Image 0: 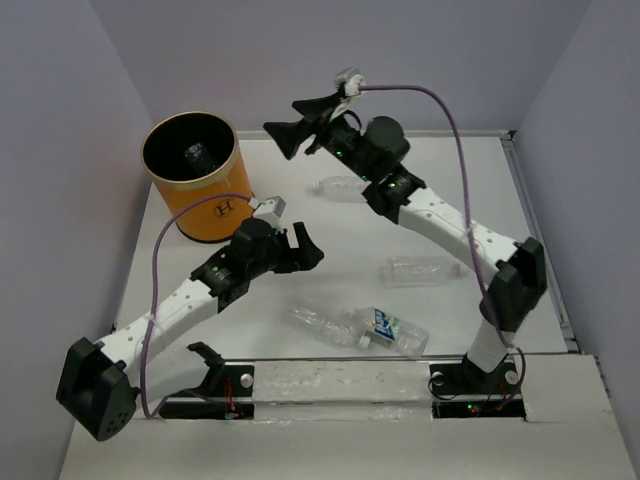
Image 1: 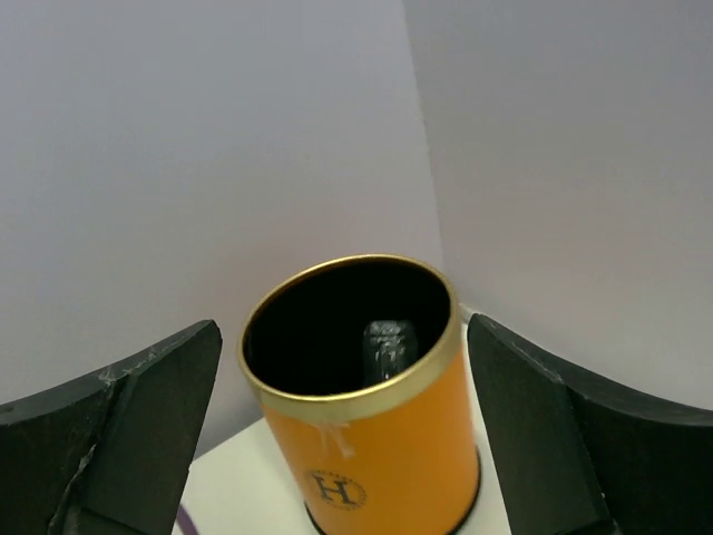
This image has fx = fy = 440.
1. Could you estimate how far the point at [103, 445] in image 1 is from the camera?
Roughly 0.082 metres.
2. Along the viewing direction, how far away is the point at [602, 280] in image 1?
0.542 metres from the camera.
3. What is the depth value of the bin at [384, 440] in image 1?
I'd estimate 0.373 metres.
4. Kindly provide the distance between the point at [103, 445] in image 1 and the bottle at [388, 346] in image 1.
My estimate is 0.439 metres.
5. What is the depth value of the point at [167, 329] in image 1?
0.591 metres, roughly.
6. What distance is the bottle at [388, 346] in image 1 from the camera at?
I'd say 0.510 metres.
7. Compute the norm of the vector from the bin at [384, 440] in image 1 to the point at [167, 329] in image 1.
My estimate is 0.361 metres.
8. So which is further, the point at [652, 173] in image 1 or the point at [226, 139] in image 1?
That's the point at [226, 139] in image 1.
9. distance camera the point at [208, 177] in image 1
I'd say 0.555 metres.
